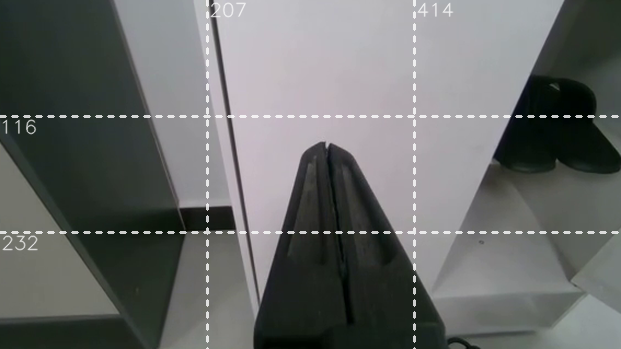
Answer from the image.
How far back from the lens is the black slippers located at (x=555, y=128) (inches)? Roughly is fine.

I'd say 18 in.

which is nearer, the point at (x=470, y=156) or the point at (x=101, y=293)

The point at (x=470, y=156) is nearer.

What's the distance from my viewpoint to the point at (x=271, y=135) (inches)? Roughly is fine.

Maybe 12 in.

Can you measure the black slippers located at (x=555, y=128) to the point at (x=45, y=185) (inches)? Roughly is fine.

Around 23 in.

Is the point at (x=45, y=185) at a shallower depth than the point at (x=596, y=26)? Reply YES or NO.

YES

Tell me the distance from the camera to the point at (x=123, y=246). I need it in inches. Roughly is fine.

19 in, roughly.

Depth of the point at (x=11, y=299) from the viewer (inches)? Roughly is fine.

That's 17 in.

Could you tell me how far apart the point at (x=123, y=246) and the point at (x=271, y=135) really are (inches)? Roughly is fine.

12 in

